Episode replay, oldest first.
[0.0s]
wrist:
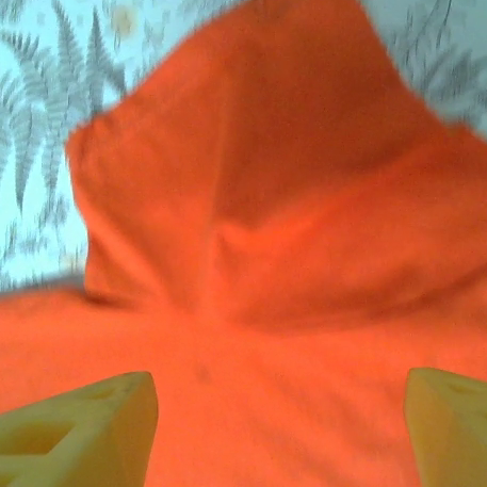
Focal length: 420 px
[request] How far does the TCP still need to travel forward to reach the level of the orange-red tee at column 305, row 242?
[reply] roughly 8.7 cm
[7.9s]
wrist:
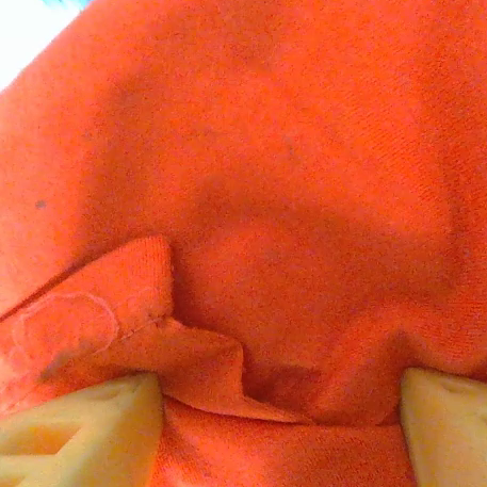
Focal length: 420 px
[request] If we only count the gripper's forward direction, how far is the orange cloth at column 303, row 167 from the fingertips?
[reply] roughly 1.3 cm
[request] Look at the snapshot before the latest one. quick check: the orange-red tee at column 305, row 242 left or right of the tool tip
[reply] right
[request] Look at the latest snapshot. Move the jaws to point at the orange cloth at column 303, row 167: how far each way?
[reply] 0.5 cm to the right and 4.7 cm up
